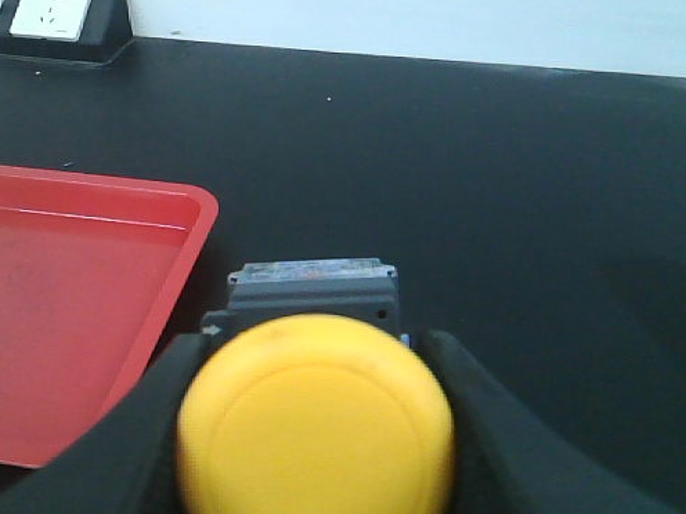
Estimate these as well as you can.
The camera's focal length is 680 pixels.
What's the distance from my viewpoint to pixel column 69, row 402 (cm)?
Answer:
42.4 centimeters
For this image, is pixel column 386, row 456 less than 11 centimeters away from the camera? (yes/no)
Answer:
yes
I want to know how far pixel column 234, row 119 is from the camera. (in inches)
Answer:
28.0 inches
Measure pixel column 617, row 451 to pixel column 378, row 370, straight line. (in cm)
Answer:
37.5 centimeters
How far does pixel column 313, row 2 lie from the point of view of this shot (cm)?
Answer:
81.2 centimeters
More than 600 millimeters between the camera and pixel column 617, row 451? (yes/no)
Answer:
no
